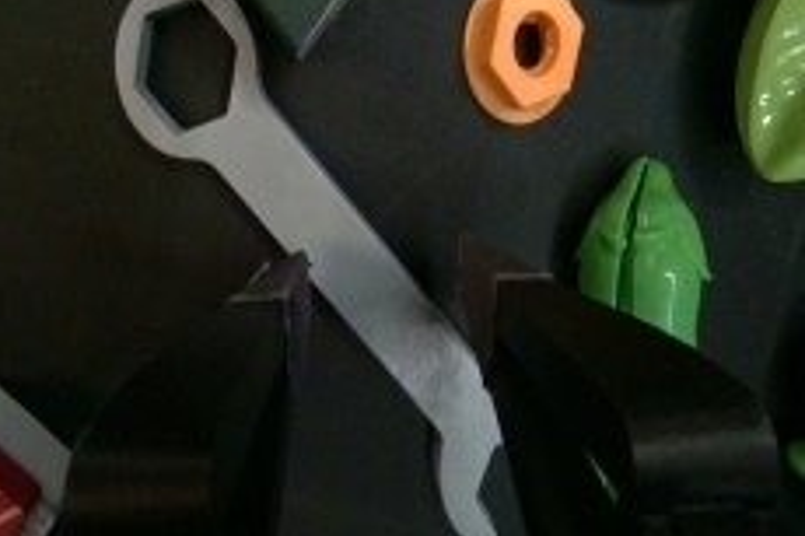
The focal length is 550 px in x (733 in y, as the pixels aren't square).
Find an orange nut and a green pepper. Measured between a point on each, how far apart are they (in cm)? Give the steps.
Orange nut: pixel (523, 33), depth ~ 16.7 cm
Green pepper: pixel (642, 253), depth ~ 15.5 cm
Difference across the image ~ 5.8 cm
Depth difference = 16.7 - 15.5 = 1.2 cm
Total distance = sqrt(difference across the image**2 + depth difference**2) = sqrt(5.8**2 + 1.2**2) = 5.9 cm
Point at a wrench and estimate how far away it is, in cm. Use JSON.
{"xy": [253, 145], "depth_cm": 15.8}
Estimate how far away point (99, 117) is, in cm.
15.7
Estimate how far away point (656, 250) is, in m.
0.154
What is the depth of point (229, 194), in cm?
16.4
